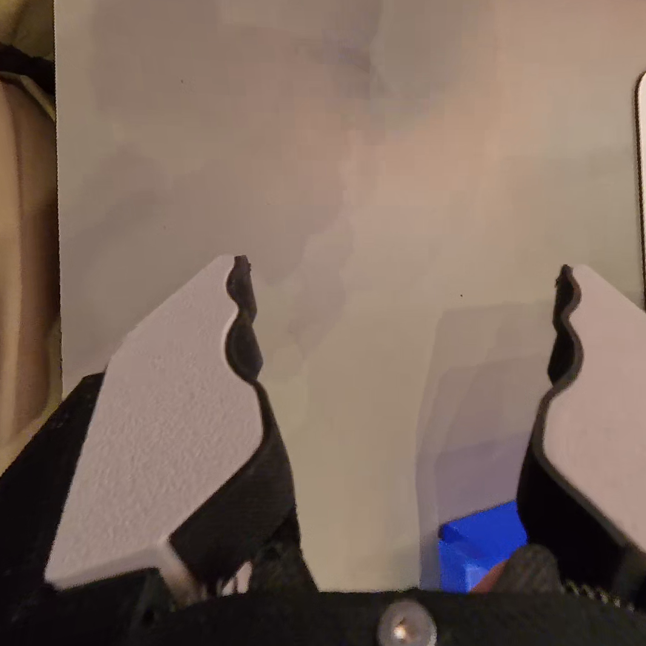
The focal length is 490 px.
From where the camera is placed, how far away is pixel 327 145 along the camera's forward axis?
259 mm

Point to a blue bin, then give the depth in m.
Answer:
(477, 553), 0.238 m

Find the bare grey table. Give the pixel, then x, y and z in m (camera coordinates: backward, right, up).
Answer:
[326, 31], at (-0.256, 0.004, 0.158)

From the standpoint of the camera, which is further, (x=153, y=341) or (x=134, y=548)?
(x=153, y=341)

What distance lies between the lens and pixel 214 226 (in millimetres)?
243

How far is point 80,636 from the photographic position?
0.193ft

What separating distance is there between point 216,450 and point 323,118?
0.222m

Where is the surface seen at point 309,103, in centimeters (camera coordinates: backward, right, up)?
(-25.5, -0.4, 11.6)

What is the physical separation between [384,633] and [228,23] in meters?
0.266

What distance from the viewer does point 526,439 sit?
303 millimetres

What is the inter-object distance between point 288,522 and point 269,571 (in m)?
0.203

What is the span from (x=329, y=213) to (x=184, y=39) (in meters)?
0.104

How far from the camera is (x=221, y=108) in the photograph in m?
0.242

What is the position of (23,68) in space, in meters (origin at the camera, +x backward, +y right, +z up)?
(-0.270, -0.147, 0.131)

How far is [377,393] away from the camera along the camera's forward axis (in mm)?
271

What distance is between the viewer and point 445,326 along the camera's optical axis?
0.928 feet

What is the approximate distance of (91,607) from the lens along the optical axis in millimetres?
61
